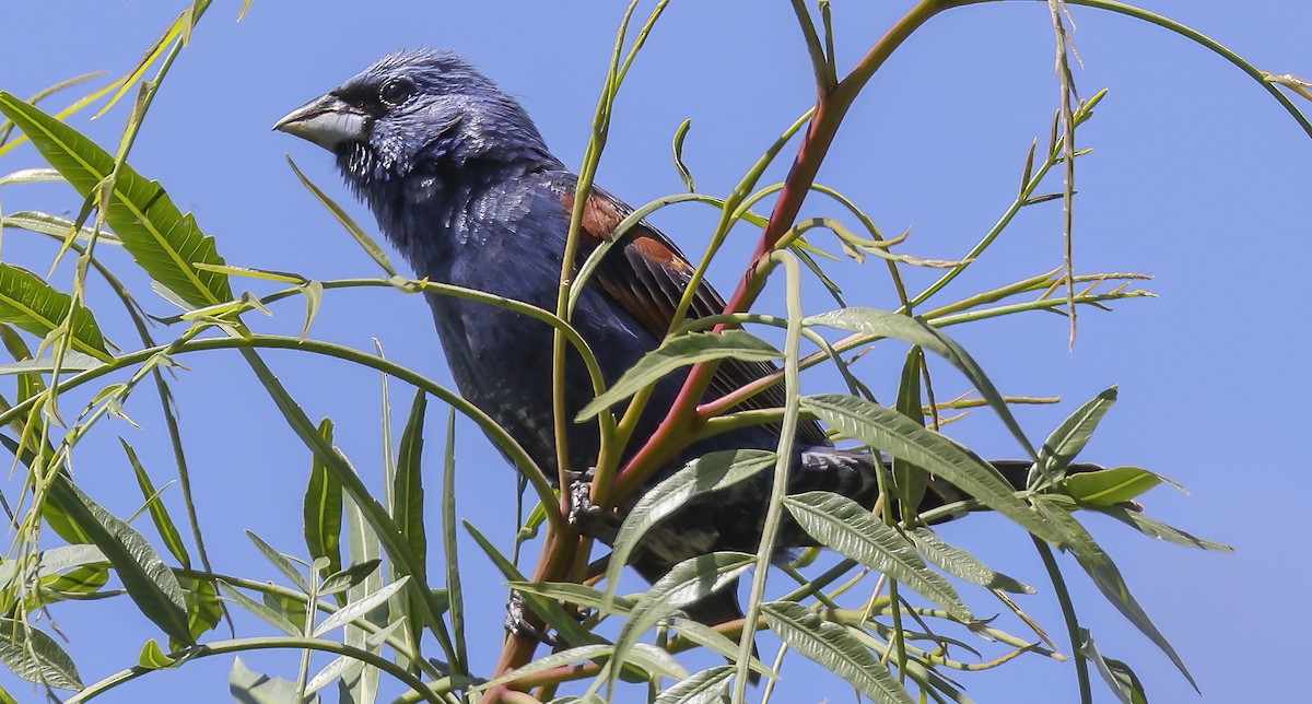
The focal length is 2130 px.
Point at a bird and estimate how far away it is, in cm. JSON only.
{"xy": [516, 248], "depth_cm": 37.0}
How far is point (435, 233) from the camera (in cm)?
38.1
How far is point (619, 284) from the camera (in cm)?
37.4
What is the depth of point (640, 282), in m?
0.375
